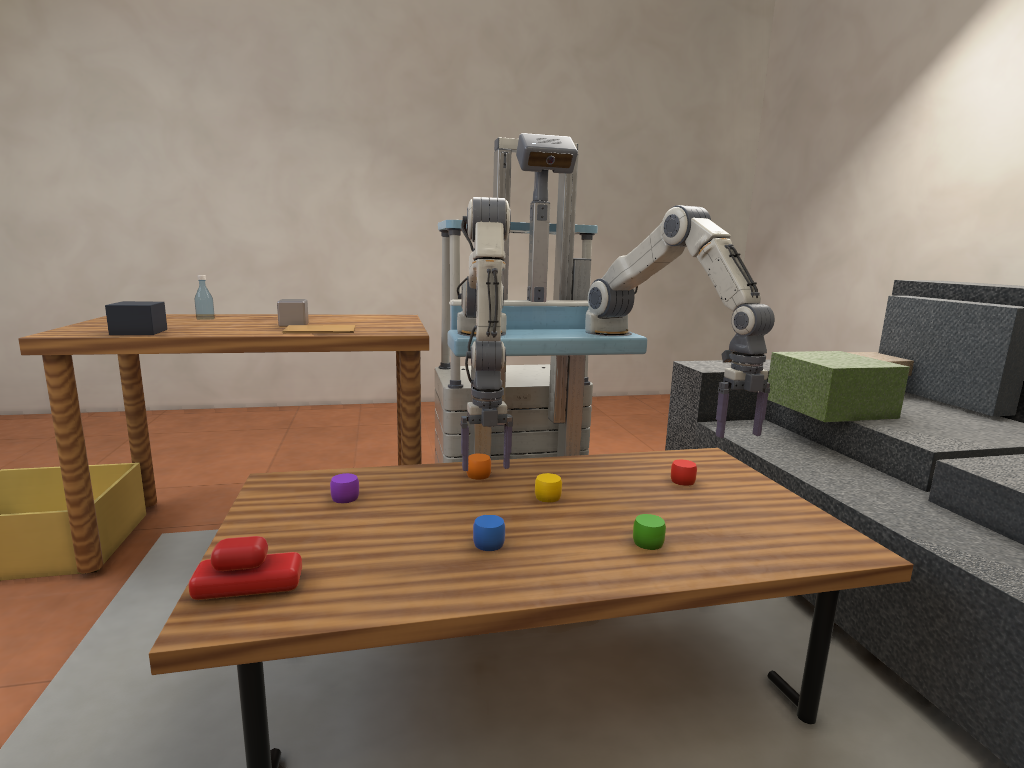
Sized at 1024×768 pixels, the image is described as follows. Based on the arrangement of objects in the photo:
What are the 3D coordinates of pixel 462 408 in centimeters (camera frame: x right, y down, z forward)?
(-16.2, 8.0, 186.6)

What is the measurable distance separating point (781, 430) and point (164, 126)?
11.938ft

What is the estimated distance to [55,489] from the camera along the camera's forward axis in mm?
2146

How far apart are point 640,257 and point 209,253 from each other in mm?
3030

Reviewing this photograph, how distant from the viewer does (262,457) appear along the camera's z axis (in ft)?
9.47

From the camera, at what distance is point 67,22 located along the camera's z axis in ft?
10.12

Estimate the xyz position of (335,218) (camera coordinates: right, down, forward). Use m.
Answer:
(-1.118, -1.048, 3.606)

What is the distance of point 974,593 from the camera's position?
1198mm

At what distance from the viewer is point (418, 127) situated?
359.1 centimetres

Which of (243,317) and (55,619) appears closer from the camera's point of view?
(55,619)

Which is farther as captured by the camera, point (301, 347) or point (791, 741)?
point (301, 347)

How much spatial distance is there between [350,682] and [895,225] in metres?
3.17

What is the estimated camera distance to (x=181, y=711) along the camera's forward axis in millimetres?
1295

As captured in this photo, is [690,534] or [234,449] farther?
[234,449]

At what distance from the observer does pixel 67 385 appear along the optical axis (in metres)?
1.69

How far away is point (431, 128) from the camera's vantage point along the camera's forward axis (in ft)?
11.84

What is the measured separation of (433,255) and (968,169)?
284.5 centimetres

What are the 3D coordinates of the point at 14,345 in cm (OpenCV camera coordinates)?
(-295.0, -22.8, 337.6)

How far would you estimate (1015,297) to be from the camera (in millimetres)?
1980

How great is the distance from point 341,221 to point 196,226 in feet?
2.78

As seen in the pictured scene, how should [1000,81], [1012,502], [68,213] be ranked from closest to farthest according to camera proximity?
[1012,502], [1000,81], [68,213]

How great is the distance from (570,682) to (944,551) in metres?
0.92

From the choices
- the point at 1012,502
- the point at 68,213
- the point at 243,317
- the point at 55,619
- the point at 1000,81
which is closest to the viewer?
the point at 1012,502
